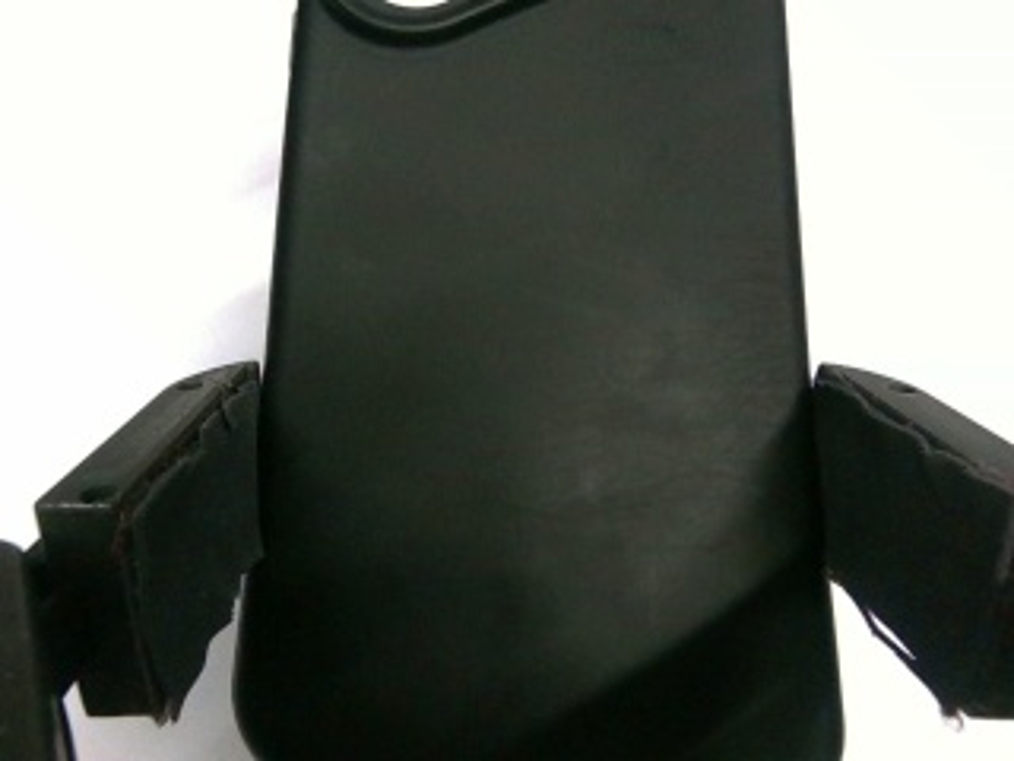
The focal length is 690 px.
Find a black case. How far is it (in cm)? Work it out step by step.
Location: (540, 588)
Opposite edges: (267, 380), (806, 380)
Size in pixels = 806 - 267 = 539 px
Actual size: about 7.6 cm
Distance = focal length * actual size / size in pixels = 690 * 7.6 / 539 = 9.7 cm
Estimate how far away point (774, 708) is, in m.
0.088
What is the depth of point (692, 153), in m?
0.101
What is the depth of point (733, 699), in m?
0.088
